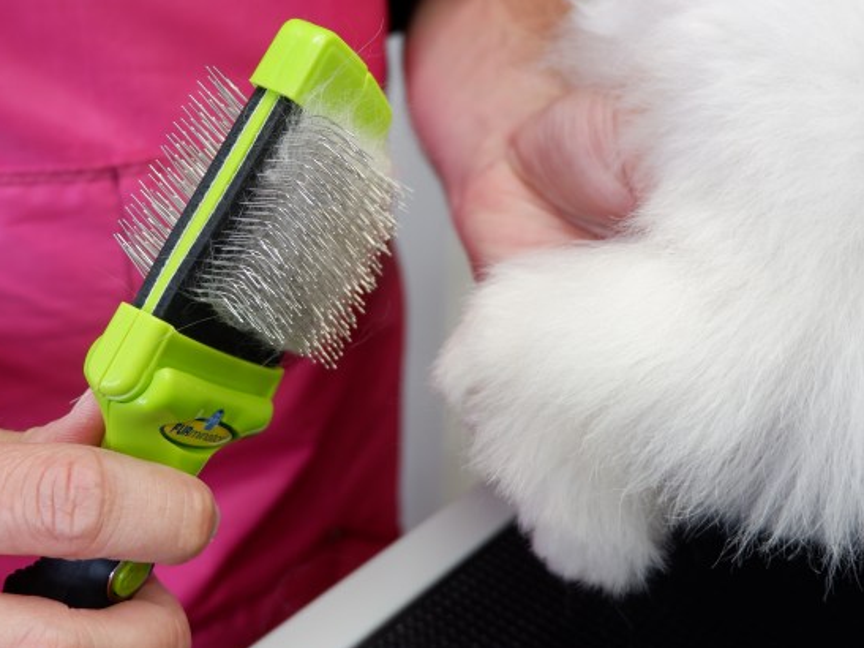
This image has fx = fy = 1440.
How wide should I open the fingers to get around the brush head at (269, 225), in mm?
66 mm
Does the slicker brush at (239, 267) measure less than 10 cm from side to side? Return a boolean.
True
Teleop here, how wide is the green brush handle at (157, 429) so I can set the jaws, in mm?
33 mm
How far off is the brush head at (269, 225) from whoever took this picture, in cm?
32 cm
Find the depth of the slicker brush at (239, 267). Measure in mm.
315 mm
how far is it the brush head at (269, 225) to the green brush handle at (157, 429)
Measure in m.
0.05 m
